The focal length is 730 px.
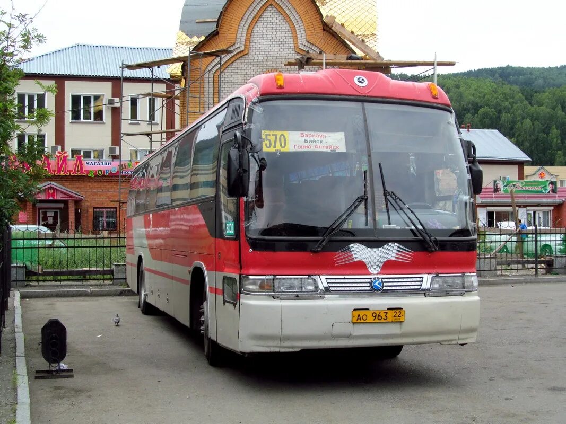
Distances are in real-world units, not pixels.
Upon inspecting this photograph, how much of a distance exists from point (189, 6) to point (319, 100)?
23085mm

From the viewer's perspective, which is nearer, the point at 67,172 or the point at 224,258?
the point at 224,258

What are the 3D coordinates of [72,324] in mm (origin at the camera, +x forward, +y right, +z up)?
(13070, -3739, -2007)

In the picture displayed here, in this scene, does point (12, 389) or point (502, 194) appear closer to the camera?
point (12, 389)

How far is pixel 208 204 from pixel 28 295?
36.6 ft

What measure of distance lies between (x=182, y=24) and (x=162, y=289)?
1876 cm

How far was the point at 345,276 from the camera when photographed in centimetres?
720

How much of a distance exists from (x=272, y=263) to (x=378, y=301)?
1107 millimetres

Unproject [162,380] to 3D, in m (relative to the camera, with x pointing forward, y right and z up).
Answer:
(8.22, -1.35, -1.89)

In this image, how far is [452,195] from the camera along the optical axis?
25.4ft

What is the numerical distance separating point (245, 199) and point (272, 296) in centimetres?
99

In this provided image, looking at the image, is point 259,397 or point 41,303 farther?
point 41,303

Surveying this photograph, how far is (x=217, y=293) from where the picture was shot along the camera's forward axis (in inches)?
322

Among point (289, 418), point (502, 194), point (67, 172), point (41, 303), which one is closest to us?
point (289, 418)

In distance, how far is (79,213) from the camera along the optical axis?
44.7 meters

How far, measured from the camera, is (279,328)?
7.02 m

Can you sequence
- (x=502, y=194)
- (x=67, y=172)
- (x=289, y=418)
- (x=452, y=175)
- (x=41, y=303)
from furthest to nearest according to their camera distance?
(x=502, y=194) > (x=67, y=172) > (x=41, y=303) > (x=452, y=175) > (x=289, y=418)

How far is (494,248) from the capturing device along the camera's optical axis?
2467 cm

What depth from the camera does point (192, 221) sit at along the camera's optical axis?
9.67 metres

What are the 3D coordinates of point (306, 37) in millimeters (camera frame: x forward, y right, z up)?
(25281, 804, 6000)

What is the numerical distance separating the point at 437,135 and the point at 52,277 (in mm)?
14704

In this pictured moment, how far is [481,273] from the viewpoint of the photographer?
22469 mm

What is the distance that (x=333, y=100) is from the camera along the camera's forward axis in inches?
304
